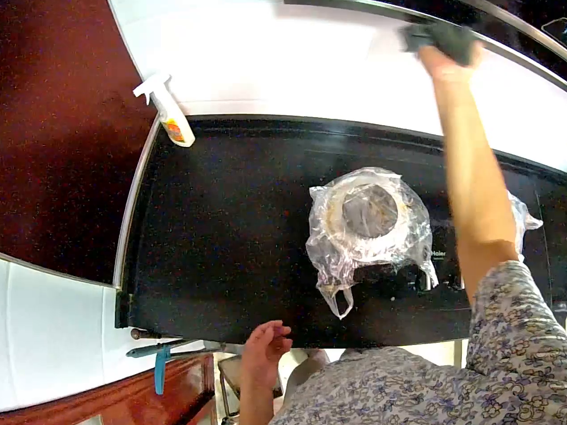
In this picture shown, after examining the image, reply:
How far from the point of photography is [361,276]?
0.628m

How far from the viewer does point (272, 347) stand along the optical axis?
425mm

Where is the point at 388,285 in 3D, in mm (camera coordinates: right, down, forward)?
(252, 180, 617)

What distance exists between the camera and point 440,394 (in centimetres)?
17.1

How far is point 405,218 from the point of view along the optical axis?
64.5 centimetres

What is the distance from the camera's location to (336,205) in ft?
2.113

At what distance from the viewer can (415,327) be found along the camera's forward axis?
58.4 centimetres

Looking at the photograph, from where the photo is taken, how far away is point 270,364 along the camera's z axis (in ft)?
1.367

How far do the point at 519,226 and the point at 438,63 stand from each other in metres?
0.641

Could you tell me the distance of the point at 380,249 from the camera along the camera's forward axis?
61.7 cm

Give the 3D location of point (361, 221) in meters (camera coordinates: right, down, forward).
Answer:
(0.177, 0.020, 0.610)

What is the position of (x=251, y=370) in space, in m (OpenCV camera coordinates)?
(-0.064, 0.251, 0.392)

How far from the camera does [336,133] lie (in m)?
0.750

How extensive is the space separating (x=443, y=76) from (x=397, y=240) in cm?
44.4
